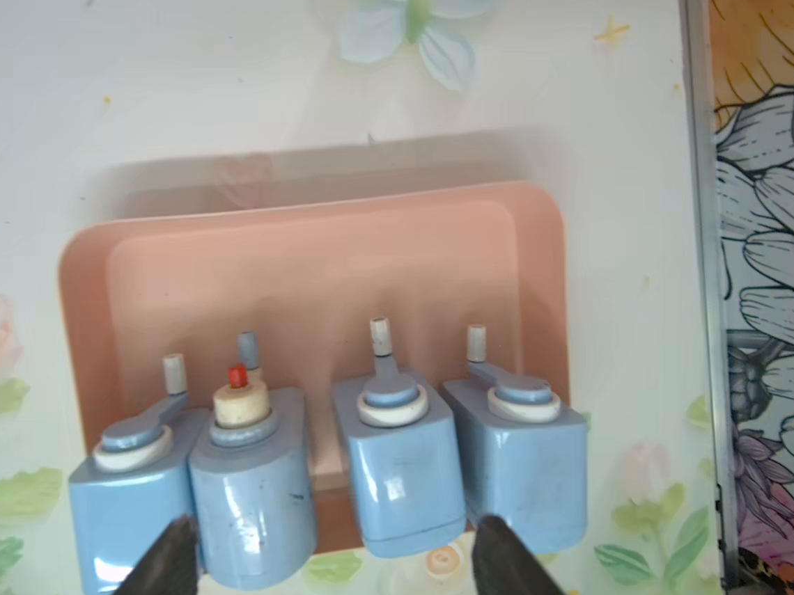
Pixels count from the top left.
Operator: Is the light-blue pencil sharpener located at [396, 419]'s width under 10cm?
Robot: Yep
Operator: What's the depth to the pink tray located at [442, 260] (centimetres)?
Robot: 29.5
